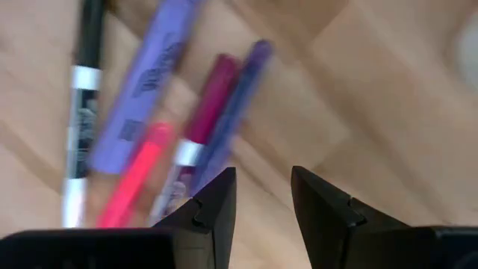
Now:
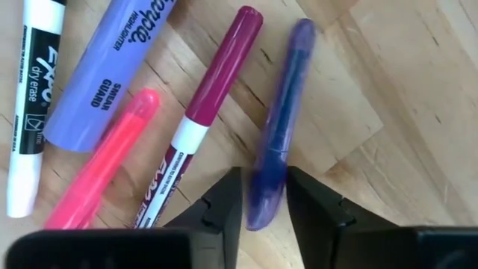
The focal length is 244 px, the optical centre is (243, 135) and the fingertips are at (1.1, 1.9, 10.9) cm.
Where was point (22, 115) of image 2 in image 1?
[72, 150]
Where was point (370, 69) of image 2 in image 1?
[331, 89]
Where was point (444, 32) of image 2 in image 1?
[387, 54]
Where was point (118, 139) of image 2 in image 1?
[141, 162]
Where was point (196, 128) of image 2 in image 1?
[197, 147]
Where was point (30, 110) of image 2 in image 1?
[78, 146]
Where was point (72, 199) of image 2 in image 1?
[111, 212]
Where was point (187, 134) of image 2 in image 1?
[190, 153]
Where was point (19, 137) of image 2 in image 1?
[70, 167]
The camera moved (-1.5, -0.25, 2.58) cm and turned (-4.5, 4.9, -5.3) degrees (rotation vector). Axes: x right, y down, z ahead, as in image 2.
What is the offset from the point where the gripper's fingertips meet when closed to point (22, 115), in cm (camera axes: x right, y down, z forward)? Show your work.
Same point in image 1: (72, 150)
Lens distortion: small
Corrected for the turn = (72, 150) rotated by (4.5, -4.9, 5.3) degrees = (39, 113)
Parallax in x = 39 - 22 = 17 px
Pixels from centre = 39 - 243 = -204 px
Depth = (focal length * move right - pixels from centre * move ahead) / parallax = (244 * (-1.5) - (-204) * 2.58) / 17 = (-366 - (-526.32)) / 17 = 160.32 / 17 = 9.4 cm
Right of the camera ~ -8.7 cm
Down from the camera ~ -0.8 cm
From the fingertips = (right, down, depth) - fingertips = (-8.7, -0.8, 9.4) - (1.1, 1.9, 10.9) = (-9.8, -2.7, -1.5) cm
Is that point where the fingertips would close? no
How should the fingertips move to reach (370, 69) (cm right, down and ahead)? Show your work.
Same point in image 1: (331, 89)
Lens distortion: small
Corrected for the turn = (331, 89) rotated by (4.5, -4.9, 5.3) degrees = (314, 78)
Parallax in x = 314 - 370 = -56 px
Pixels from centre = 314 - 243 = 71 px
Depth = (focal length * move right - pixels from centre * move ahead) / parallax = (244 * (-1.5) - 71 * 2.58) / (-56) = (-366 - 183.18) / (-56) = -549.18 / (-56) = 9.8 cm
Right of the camera = (x - centre x) * depth / focal length = (370 - 243) * 9.8 / 244 = 5.1 cm
Down from the camera = (y - centre y) * depth / focal length = (69 - 135) * 9.8 / 244 = -2.7 cm
From the fingertips = (right, down, depth) - fingertips = (5.1, -2.7, 9.8) - (1.1, 1.9, 10.9) = (4.0, -4.6, -1.1) cm
Is that point where the fingertips would close? no
